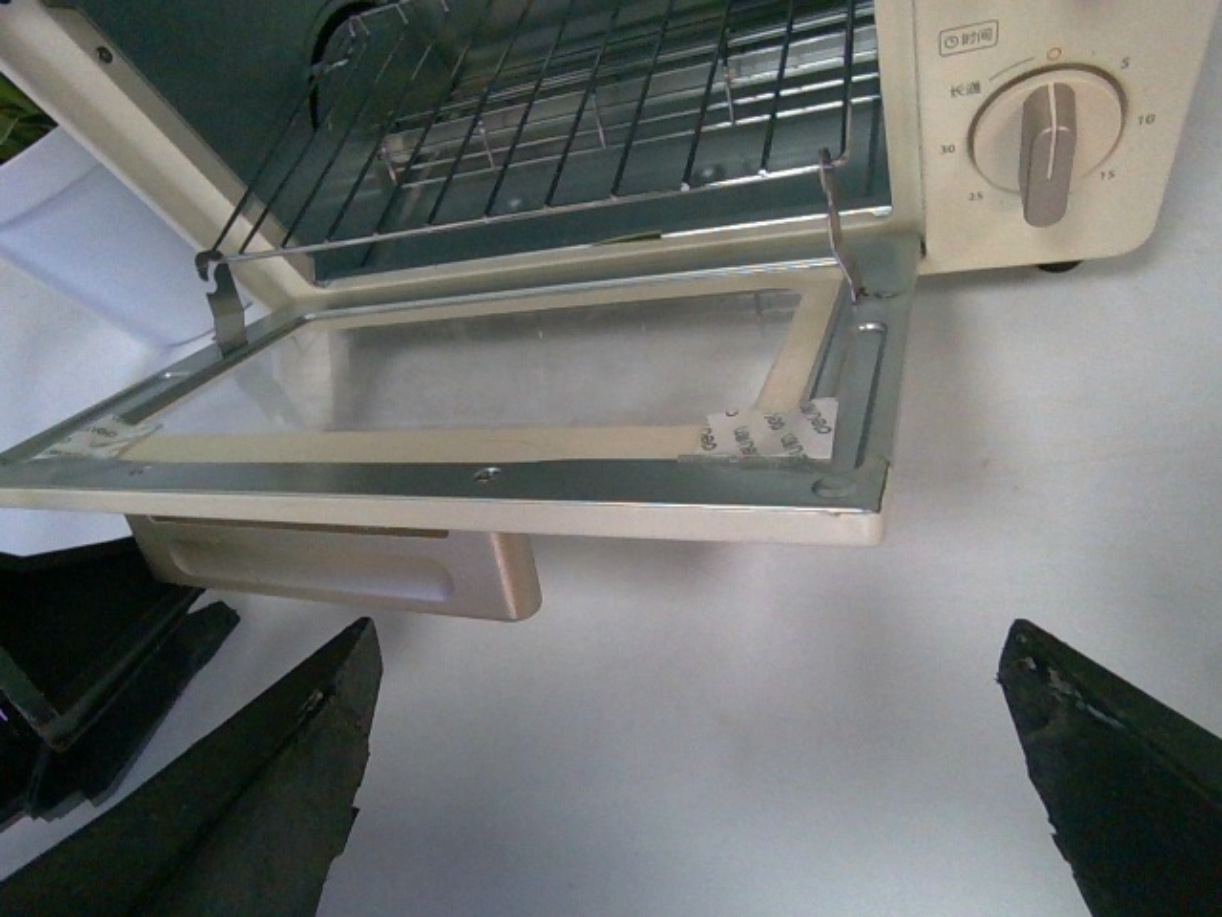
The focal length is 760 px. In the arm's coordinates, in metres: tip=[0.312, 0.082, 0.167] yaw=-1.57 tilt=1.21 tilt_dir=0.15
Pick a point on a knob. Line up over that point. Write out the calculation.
Knob: at (1045, 132)
Where the gripper would land: (832, 844)
Gap right in the image ~ 0.089 m
Gap up in the image ~ 0.134 m
Image right, in the arm's axes = (cos(yaw), sin(yaw)) = (cos(-1.57), sin(-1.57)) = (0.001, -1.000)
Image up, in the arm's axes = (-sin(yaw), cos(yaw)) = (1.000, 0.001)
Move = gap right * image right + gap up * image up = 0.089 * (0.001, -1.000) + 0.134 * (1.000, 0.001) = (0.134, -0.089) m
New position = tip + move = (0.312, 0.082) + (0.134, -0.089) = (0.446, -0.007) m
Distance to move = sqrt(0.134**2 + (-0.089)**2) = 0.161 m
Lined up before the move (within 0.02 m)? 0.161 >= 0.02, so no
